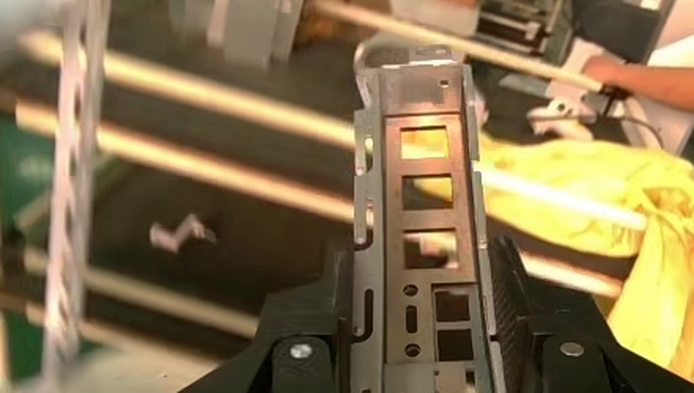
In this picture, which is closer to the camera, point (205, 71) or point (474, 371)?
point (474, 371)

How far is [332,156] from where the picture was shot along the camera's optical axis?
1016mm

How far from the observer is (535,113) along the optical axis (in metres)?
1.299

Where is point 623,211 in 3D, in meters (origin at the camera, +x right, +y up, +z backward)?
(0.383, -0.021, -0.927)

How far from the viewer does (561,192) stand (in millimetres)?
957

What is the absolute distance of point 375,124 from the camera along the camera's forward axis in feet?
0.606

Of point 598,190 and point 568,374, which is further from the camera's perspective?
point 598,190

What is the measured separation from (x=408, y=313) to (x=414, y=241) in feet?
0.065

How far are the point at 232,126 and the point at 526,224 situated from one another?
1.478 ft

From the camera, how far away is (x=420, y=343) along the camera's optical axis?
0.145m

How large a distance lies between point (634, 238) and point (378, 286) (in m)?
0.872

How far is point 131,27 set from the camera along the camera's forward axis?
3.941 feet

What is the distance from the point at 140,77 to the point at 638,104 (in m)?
0.967

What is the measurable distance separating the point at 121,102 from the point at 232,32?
1.049 feet

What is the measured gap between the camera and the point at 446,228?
0.538 feet

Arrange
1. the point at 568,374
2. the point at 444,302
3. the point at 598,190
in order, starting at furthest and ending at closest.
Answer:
the point at 598,190 > the point at 444,302 > the point at 568,374

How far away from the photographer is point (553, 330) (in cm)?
12.3

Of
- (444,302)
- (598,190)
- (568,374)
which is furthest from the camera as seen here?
(598,190)

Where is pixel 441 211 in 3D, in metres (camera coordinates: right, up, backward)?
(0.023, -0.004, -0.166)

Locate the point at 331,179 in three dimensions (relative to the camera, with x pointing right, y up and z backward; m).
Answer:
(-0.021, 0.022, -0.989)

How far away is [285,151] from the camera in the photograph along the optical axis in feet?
3.308

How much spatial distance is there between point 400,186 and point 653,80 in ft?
4.356
